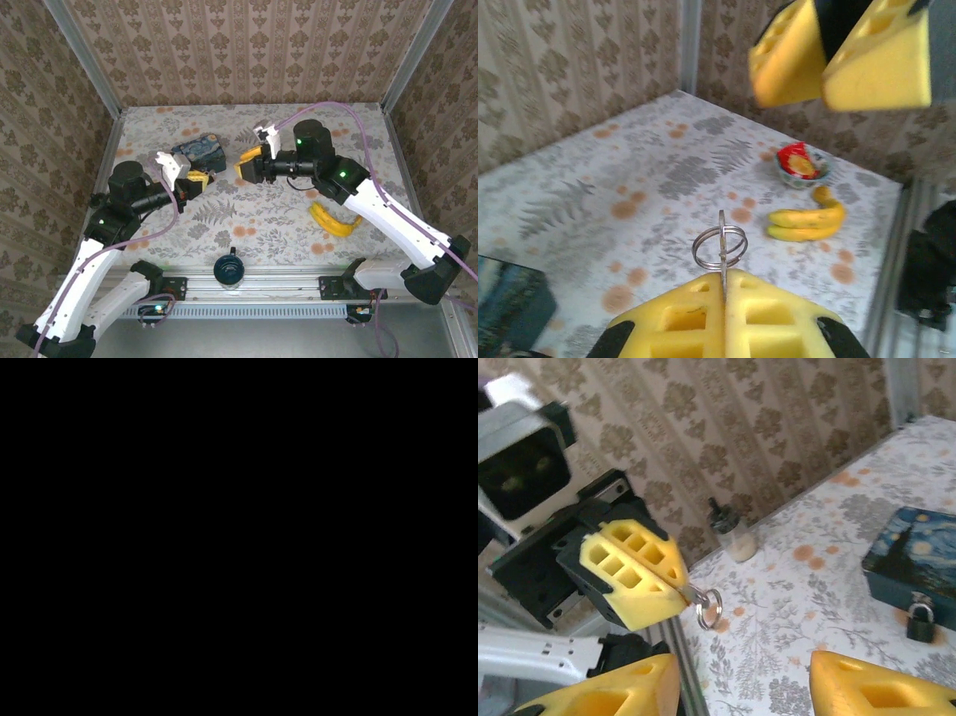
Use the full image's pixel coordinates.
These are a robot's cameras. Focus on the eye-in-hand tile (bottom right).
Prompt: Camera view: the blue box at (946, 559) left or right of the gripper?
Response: Right.

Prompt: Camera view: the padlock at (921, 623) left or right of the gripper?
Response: Right.

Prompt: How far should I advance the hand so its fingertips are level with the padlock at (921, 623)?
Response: 249 mm.

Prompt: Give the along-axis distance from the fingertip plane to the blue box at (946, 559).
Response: 276 mm.

